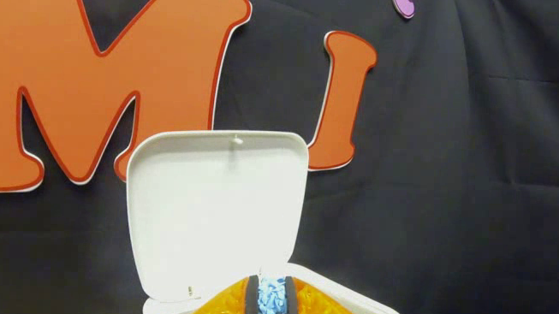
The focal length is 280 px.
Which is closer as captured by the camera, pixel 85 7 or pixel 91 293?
pixel 85 7

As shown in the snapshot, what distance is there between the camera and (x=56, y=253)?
105 millimetres

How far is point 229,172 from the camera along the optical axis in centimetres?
9.1

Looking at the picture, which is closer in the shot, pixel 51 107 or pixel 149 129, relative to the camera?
pixel 51 107

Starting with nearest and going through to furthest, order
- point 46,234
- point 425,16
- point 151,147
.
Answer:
point 151,147 → point 46,234 → point 425,16

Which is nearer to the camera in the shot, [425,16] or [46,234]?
[46,234]

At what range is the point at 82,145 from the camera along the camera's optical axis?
0.10 meters

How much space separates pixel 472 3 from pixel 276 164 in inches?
17.40

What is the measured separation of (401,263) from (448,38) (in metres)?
0.38

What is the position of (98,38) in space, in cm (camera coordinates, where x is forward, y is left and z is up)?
(9.0, 7.8, 5.9)

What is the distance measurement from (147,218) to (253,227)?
0.142 ft

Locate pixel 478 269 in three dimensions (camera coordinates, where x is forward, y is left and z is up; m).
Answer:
(0.324, -0.326, -0.204)

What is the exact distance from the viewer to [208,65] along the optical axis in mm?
128

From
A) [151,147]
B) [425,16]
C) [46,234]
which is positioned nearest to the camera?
[151,147]

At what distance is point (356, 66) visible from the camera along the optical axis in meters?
0.21

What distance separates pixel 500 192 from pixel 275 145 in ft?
1.39

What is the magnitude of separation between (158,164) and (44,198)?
8.3cm

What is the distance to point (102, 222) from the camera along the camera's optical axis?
4.70 inches

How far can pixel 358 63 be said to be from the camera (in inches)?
8.48

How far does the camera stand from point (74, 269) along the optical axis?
0.376 feet

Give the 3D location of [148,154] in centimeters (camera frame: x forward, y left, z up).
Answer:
(7.2, 3.7, 0.1)

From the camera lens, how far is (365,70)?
22.5 centimetres

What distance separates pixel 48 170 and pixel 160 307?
86 millimetres
